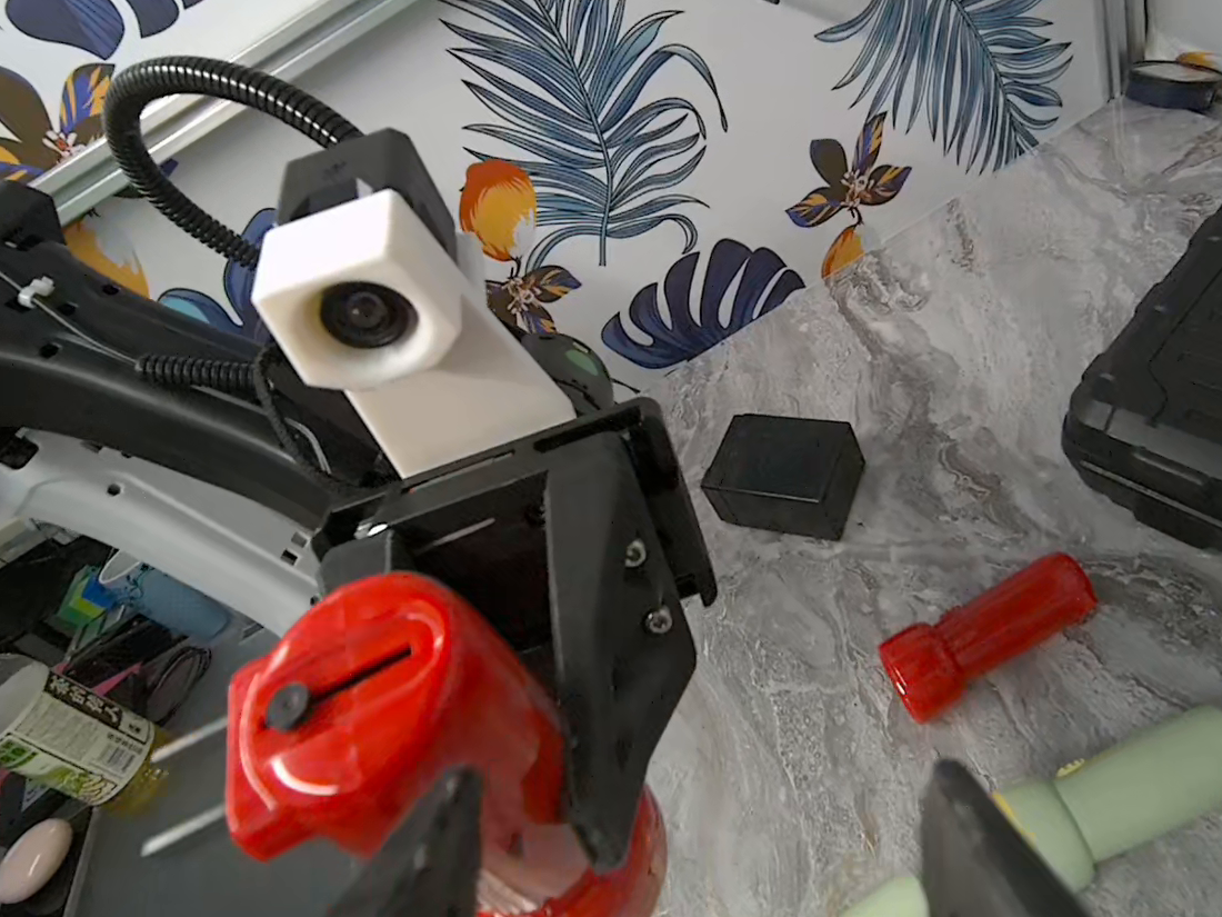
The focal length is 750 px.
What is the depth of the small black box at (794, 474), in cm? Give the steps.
Real size ≈ 11.3 cm
Opposite edges: (712, 461), (858, 484)
Size in pixels = sqrt((858 - 712)^2 + (484 - 461)^2) = 148 px
Depth = focal length * real size / size in pixels = 750 * 11.3 / 148 = 57.3 cm
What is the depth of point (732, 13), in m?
0.665
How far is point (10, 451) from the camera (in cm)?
33.2
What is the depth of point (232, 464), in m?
0.319
